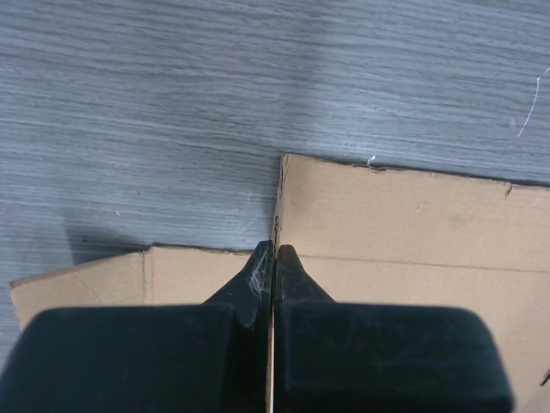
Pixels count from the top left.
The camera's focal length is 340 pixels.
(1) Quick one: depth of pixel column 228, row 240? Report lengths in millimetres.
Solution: 185 mm
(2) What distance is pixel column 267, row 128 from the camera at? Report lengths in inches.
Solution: 6.2 in
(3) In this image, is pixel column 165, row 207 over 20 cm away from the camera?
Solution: no
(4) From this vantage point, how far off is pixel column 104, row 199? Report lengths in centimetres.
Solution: 16.6 cm
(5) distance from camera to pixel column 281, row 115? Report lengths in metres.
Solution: 0.155 m
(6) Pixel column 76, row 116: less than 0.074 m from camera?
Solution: no
